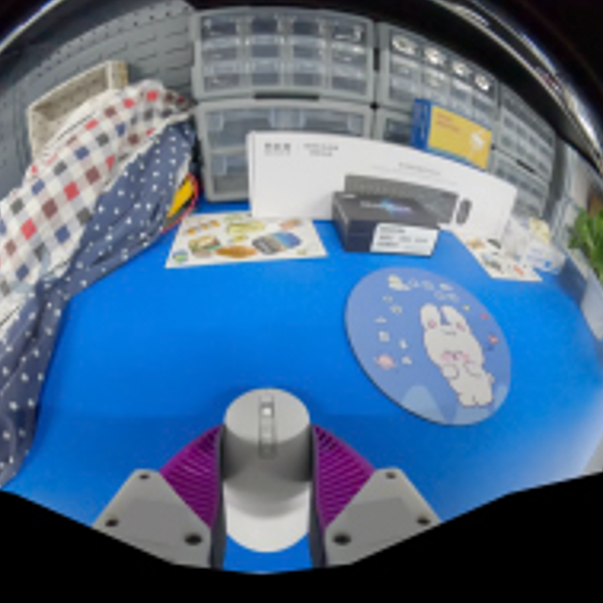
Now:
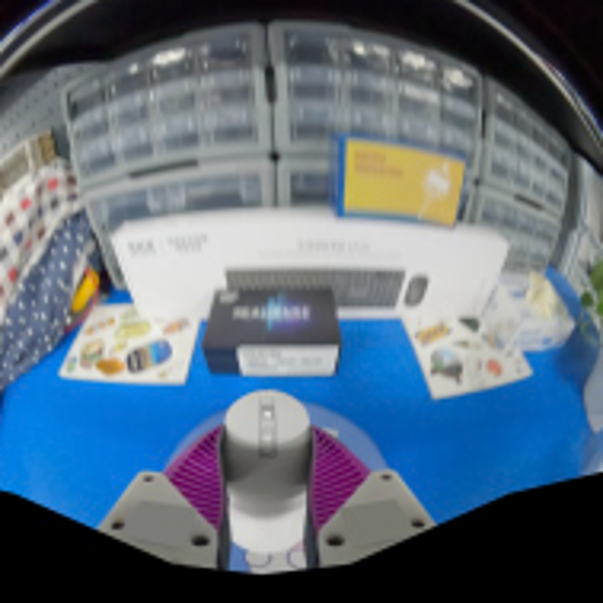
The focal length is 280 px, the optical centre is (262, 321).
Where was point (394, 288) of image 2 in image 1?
[450, 207]
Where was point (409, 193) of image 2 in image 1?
[463, 143]
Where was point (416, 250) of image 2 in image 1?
[465, 181]
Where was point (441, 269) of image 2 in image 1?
[479, 198]
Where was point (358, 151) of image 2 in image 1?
[437, 111]
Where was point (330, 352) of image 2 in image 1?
[432, 234]
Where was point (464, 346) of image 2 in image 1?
[496, 255]
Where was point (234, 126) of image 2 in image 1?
[350, 78]
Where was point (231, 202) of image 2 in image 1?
[340, 131]
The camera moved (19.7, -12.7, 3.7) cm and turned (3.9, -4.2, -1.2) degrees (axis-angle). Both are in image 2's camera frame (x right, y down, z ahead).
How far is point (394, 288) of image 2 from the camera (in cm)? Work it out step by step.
Match in image 1: (450, 207)
Lens distortion: too large to triangulate
Estimated depth ≈ 32.8 cm
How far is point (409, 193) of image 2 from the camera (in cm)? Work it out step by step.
Match in image 1: (463, 143)
Lens distortion: too large to triangulate
Estimated depth ≈ 23.9 cm
